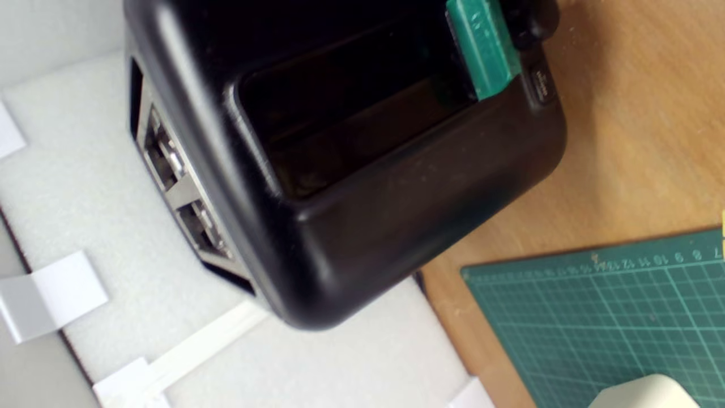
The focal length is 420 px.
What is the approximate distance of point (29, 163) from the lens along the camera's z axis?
1.873ft

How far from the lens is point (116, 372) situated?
583 millimetres

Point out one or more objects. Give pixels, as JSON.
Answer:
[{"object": "knob", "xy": [485, 48]}]

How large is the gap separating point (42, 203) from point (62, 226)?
4.0cm

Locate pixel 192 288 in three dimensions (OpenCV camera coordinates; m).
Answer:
(-0.238, 0.110, 0.636)

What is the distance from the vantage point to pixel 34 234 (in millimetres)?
560

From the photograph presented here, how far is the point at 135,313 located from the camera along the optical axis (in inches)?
23.72

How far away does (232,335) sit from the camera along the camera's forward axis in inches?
25.21

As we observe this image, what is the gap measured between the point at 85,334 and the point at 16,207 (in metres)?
0.19

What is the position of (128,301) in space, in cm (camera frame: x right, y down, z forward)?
(-31.4, 12.1, 60.1)

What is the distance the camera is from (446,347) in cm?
76.9

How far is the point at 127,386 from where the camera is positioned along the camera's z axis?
1.916 ft

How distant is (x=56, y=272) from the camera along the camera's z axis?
566 millimetres
